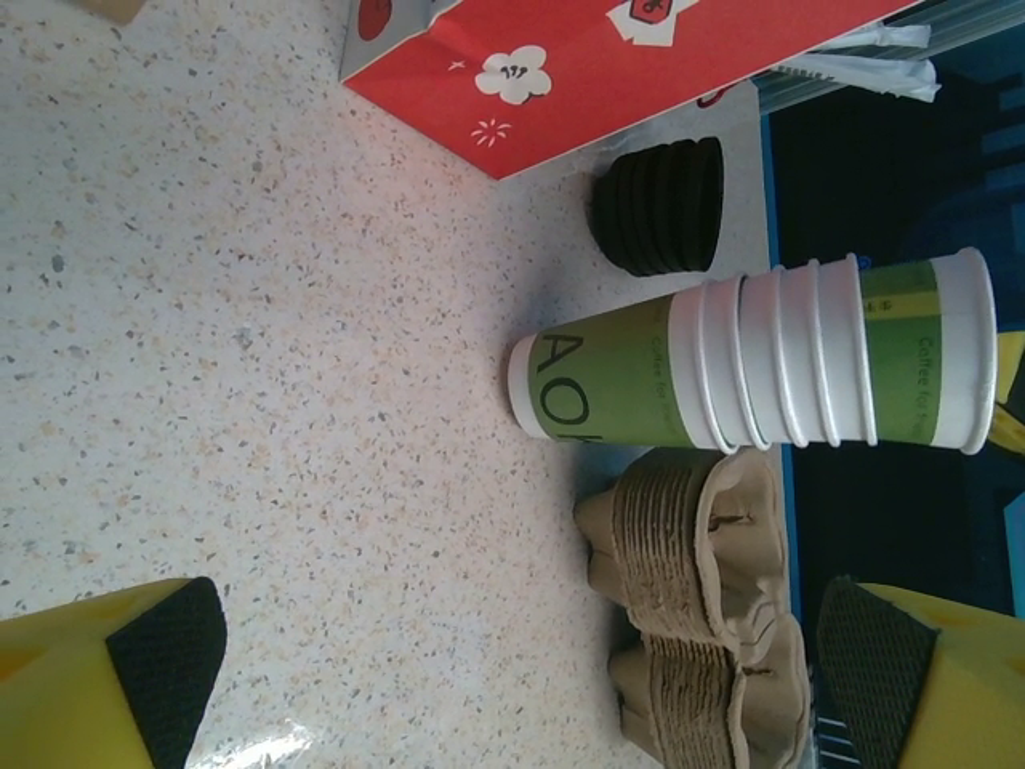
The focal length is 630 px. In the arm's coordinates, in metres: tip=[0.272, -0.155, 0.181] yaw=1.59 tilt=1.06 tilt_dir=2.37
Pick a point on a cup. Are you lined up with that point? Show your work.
Cup: at (931, 313)
Where the gripper would land if lowered vertically: (108, 548)
Gap right in the image: about 0.168 m
Gap up in the image: about 0.079 m
Image right, in the arm's axes = (cos(yaw), sin(yaw)) = (cos(1.59), sin(1.59)) = (-0.019, 1.000)
Image up, in the arm's axes = (-sin(yaw), cos(yaw)) = (-1.000, -0.019)
Move = gap right * image right + gap up * image up = 0.168 * (-0.019, 1.000) + 0.079 * (-1.000, -0.019) = (-0.082, 0.166) m
Target = tip + move = (0.272, -0.155) + (-0.082, 0.166) = (0.190, 0.011) m
Length of the move = sqrt((-0.082)^2 + 0.166^2) = 0.185 m
Lined up (within 0.02 m)? 0.185 >= 0.02, so no
